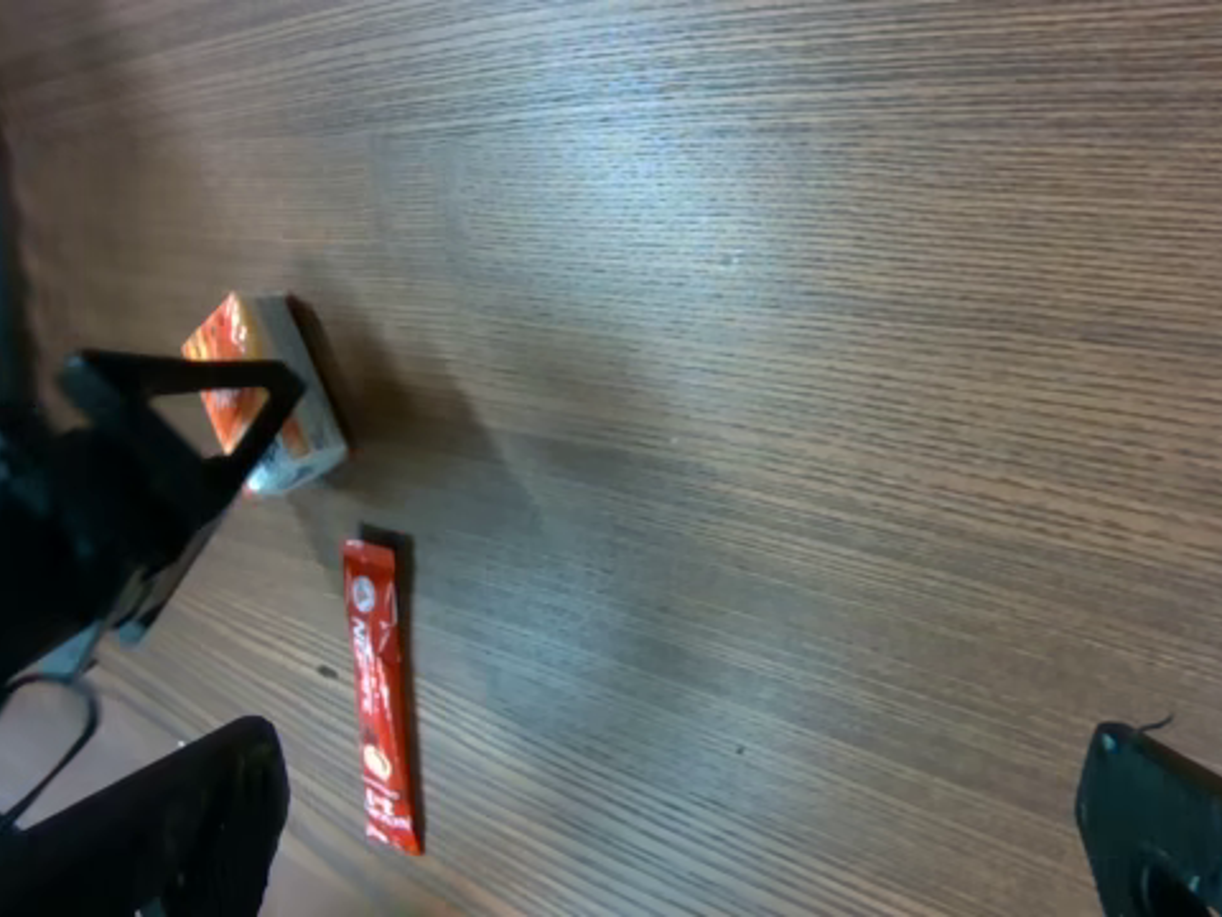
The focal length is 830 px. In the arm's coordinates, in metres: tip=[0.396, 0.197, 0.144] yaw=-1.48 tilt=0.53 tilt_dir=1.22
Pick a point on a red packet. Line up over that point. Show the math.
Red packet: pixel (370, 561)
Where the gripper would land: (945, 480)
Gap right in the picture: about -0.231 m
Gap up in the picture: about -0.061 m
Picture right, in the arm's axes = (cos(yaw), sin(yaw)) = (cos(-1.48), sin(-1.48)) = (0.091, -0.996)
Picture up, in the arm's axes = (-sin(yaw), cos(yaw)) = (0.996, 0.091)
Move = gap right * picture right + gap up * picture up = -0.231 * (0.091, -0.996) + (-0.061) * (0.996, 0.091) = (-0.082, 0.225) m
Target = tip + move = (0.396, 0.197) + (-0.082, 0.225) = (0.314, 0.422) m
Distance to move = sqrt((-0.082)^2 + 0.225^2) = 0.239 m
Lined up to begin with (within 0.02 m)? 0.239 >= 0.02, so no
